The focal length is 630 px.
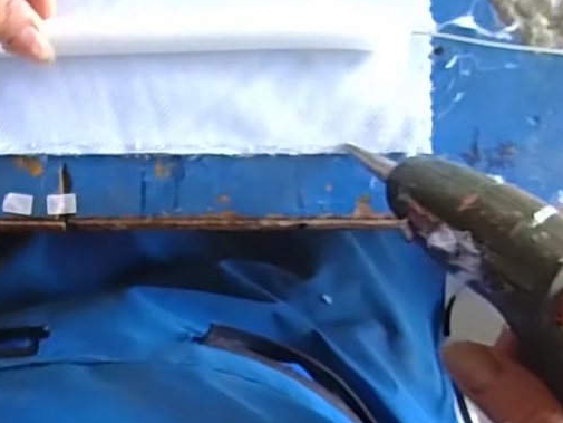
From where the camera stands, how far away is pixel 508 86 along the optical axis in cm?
29.3

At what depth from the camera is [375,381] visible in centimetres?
36.1

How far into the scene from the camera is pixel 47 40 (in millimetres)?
235

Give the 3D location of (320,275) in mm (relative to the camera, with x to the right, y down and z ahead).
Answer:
(20, 38, 391)

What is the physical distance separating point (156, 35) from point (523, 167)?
0.16 metres

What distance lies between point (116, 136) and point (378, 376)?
202 millimetres

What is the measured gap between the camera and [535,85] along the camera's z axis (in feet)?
0.97

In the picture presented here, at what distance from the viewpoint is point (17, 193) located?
0.25 meters

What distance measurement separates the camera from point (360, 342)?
1.235ft

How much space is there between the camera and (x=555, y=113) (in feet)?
0.98

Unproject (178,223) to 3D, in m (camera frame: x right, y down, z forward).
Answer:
(-0.045, 0.005, 0.268)

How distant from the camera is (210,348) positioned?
0.30m

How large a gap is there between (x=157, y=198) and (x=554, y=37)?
0.578 feet

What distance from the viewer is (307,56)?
270mm

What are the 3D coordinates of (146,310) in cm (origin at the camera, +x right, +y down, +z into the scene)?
(-7.0, 5.1, 31.7)

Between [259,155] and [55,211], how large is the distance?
0.295 ft
